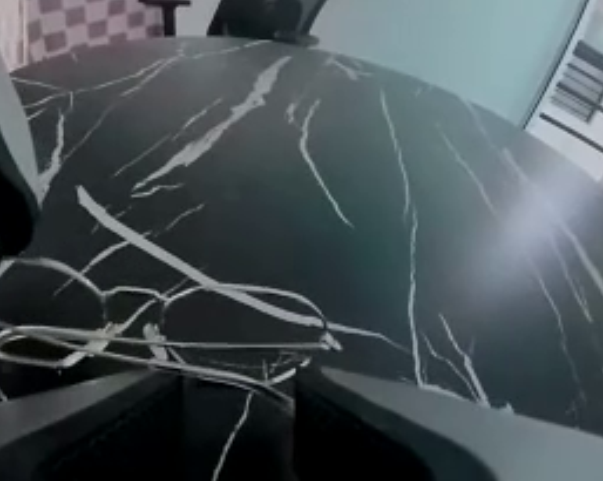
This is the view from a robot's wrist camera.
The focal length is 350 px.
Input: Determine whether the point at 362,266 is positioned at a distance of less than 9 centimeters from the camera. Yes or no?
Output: no
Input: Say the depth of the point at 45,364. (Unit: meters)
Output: 0.107 meters
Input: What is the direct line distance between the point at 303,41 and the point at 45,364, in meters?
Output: 1.130 meters
